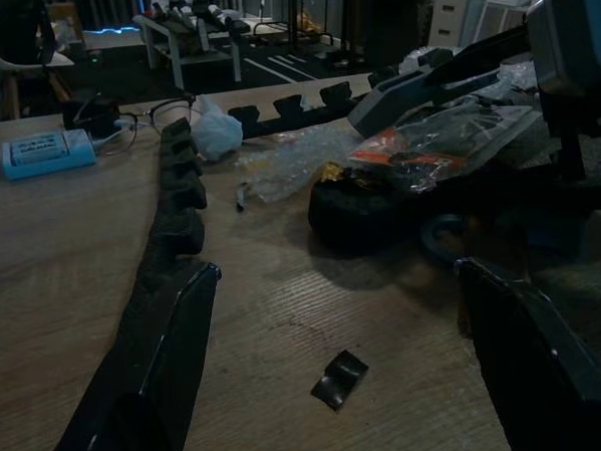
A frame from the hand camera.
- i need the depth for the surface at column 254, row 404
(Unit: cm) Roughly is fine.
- Approximately 20cm.
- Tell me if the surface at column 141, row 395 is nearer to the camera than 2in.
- No.
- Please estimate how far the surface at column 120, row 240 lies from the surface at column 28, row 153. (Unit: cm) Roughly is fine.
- Approximately 17cm.
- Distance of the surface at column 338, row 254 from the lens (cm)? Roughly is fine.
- Approximately 29cm.
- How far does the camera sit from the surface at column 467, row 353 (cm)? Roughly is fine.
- Approximately 22cm.
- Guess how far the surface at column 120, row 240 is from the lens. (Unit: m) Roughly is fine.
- Approximately 0.31m.
